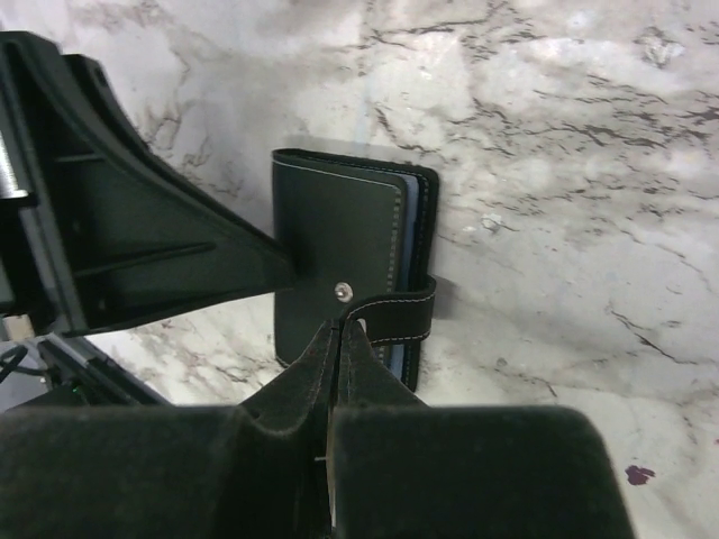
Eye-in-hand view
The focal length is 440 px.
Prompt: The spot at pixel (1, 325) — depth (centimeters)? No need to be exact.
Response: 14 centimeters.

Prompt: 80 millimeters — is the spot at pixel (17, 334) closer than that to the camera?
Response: No.

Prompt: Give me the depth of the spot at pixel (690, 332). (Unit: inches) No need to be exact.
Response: 5 inches.

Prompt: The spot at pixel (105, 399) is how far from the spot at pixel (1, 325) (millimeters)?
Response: 306 millimeters.

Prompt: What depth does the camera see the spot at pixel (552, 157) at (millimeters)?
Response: 143 millimeters.

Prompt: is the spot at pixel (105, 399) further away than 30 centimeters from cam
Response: Yes.

